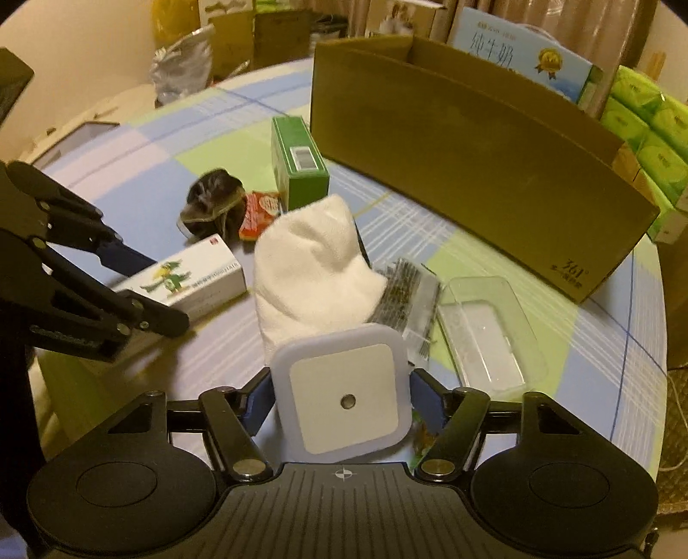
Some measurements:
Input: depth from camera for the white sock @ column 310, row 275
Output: 19.2 cm
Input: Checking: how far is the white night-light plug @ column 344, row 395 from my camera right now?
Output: 13.2 cm
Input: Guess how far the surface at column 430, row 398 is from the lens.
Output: 10.8 cm
